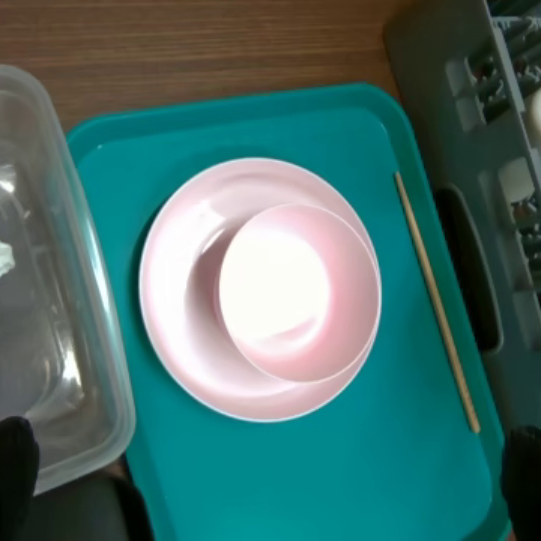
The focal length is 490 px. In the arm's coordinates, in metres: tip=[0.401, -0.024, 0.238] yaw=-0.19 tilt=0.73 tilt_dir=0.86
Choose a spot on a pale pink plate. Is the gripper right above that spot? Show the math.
Pale pink plate: at (248, 185)
Going straight down, the gripper lands at: (141, 389)
Offset right in the image ≈ 0.084 m
Offset up in the image ≈ 0.138 m
Image right, in the arm's axes = (cos(yaw), sin(yaw)) = (cos(-0.19), sin(-0.19)) = (0.982, -0.189)
Image up, in the arm's axes = (-sin(yaw), cos(yaw)) = (0.189, 0.982)
Move = offset right × image right + offset up × image up = 0.084 × (0.982, -0.189) + 0.138 × (0.189, 0.982) = (0.109, 0.120) m
Target = tip + move = (0.401, -0.024) + (0.109, 0.120) = (0.510, 0.096) m
Length of the move = √(0.109² + 0.120²) = 0.162 m
Lined up (within 0.02 m)? 0.162 ≥ 0.02, so no
